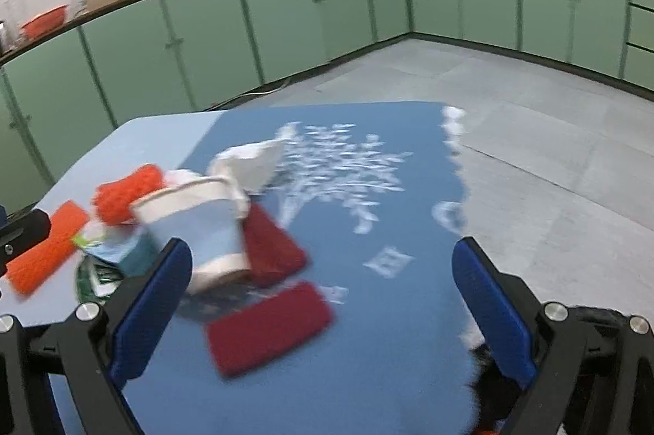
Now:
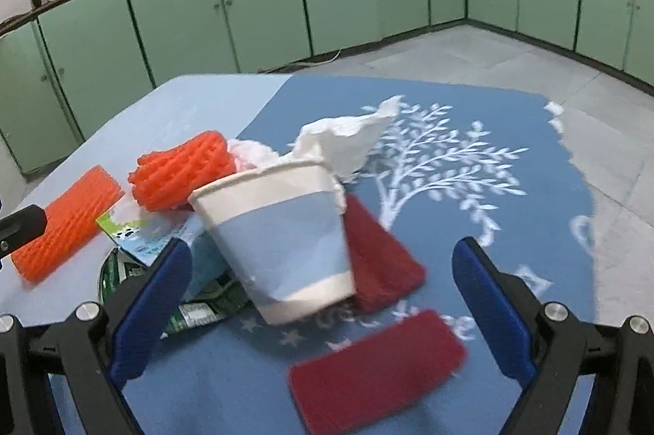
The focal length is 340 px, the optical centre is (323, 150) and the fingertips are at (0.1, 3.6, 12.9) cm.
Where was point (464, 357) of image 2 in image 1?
[333, 316]
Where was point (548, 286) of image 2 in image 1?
[409, 260]
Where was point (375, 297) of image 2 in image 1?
[266, 274]
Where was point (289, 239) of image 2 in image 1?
[195, 232]
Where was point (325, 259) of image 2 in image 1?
[220, 244]
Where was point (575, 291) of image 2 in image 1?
[434, 263]
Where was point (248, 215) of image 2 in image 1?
[166, 218]
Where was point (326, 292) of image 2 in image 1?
[221, 267]
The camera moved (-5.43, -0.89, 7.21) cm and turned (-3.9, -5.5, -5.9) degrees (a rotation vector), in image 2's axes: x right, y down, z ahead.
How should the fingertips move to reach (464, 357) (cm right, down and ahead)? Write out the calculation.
Match in image 1: (333, 316)
Lens distortion: too large to triangulate
Depth by eye ≈ 13.1 cm
Right of the camera ≈ 6.8 cm
Down from the camera ≈ 10.0 cm
From the fingertips = (right, down, depth) − fingertips = (6.8, 10.0, 13.1) − (0.1, 3.6, 12.9) = (6.7, 6.4, 0.2) cm
Between the fingers? no
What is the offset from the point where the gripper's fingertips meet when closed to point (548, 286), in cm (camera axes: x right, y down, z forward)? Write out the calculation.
Match in image 1: (409, 260)
Lens distortion: too large to triangulate
Depth by eye ≈ 15.4 cm
Right of the camera ≈ 13.1 cm
Down from the camera ≈ 7.9 cm
From the fingertips = (right, down, depth) − fingertips = (13.1, 7.9, 15.4) − (0.1, 3.6, 12.9) = (13.0, 4.3, 2.5) cm
Between the fingers? no
